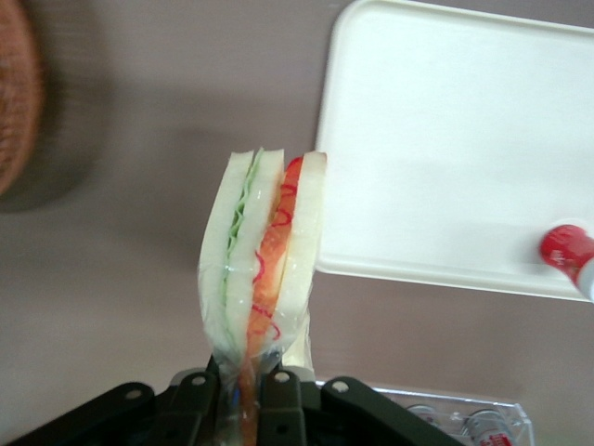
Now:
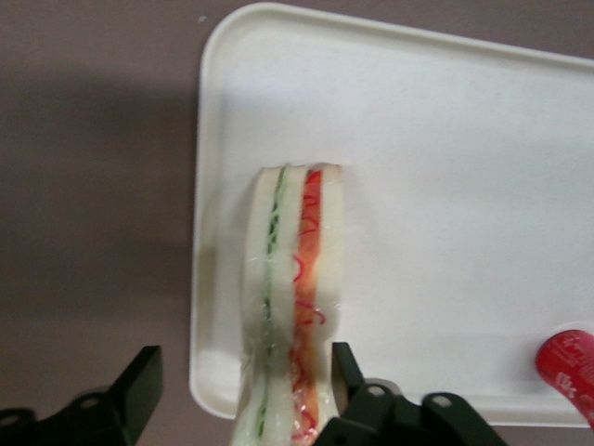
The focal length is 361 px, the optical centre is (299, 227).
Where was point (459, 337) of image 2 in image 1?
[484, 226]
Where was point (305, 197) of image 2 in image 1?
moved
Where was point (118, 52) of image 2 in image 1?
[281, 27]
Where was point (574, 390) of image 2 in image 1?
[562, 259]
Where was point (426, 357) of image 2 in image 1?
[460, 239]
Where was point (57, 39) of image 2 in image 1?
[248, 20]
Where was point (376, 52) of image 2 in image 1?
[438, 25]
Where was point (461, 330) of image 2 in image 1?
[485, 220]
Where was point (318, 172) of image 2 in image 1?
moved
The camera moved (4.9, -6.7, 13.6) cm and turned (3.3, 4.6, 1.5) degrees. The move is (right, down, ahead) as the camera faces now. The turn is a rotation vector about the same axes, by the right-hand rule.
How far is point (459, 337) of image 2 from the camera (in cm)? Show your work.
In image 1: (484, 226)
Lens distortion: small
Corrected for the turn = (484, 226) rotated by (-3.3, -4.6, -1.5) degrees = (449, 242)
Disparity in y = 242 − 337 = -95 px
Pixels from centre = 242 − 227 = 15 px
Depth = (focal length × move down − pixels from centre × move ahead) / disparity = (361 × (-6.7) − 15 × 13.6) / (-95) = (-2418.7 − 204) / (-95) = -2622.7 / (-95) = 27.6 cm
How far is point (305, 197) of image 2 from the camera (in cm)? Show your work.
In image 1: it moved, so can't triangulate
Estimated depth ≈ 17.4 cm
